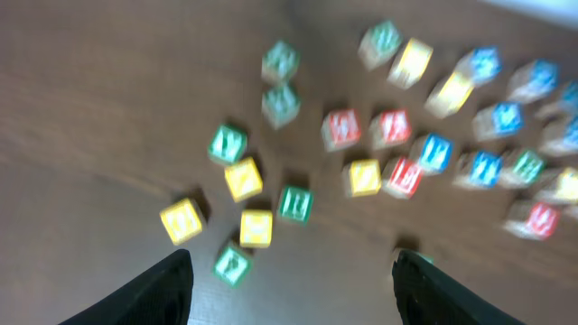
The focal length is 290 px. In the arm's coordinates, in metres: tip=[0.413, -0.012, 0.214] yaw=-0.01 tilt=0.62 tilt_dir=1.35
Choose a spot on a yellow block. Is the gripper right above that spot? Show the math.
Yellow block: at (257, 218)
Where the gripper would land: (260, 227)
Gap right in the picture ~ -0.003 m
Gap up in the picture ~ 0.009 m
Picture right, in the arm's axes = (cos(yaw), sin(yaw)) = (cos(-0.01), sin(-0.01)) = (1.000, -0.010)
Picture up, in the arm's axes = (-sin(yaw), cos(yaw)) = (0.010, 1.000)
Move = gap right * picture right + gap up * picture up = -0.003 * (1.000, -0.010) + 0.009 * (0.010, 1.000) = (-0.003, 0.009) m
Target = tip + move = (0.413, -0.012) + (-0.003, 0.009) = (0.410, -0.003) m
Length of the move = sqrt((-0.003)**2 + 0.009**2) = 0.009 m
Lined up (within 0.02 m)? 0.009 < 0.02, so yes
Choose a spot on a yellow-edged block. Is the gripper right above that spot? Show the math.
Yellow-edged block: at (364, 171)
Where the gripper would land: (260, 227)
Gap right in the picture ~ 0.105 m
Gap up in the picture ~ 0.057 m
Picture right, in the arm's axes = (cos(yaw), sin(yaw)) = (cos(-0.01), sin(-0.01)) = (1.000, -0.010)
Picture up, in the arm's axes = (-sin(yaw), cos(yaw)) = (0.010, 1.000)
Move = gap right * picture right + gap up * picture up = 0.105 * (1.000, -0.010) + 0.057 * (0.010, 1.000) = (0.106, 0.056) m
Target = tip + move = (0.413, -0.012) + (0.106, 0.056) = (0.519, 0.044) m
Length of the move = sqrt(0.106**2 + 0.056**2) = 0.120 m
Lined up (within 0.02 m)? 0.120 >= 0.02, so no
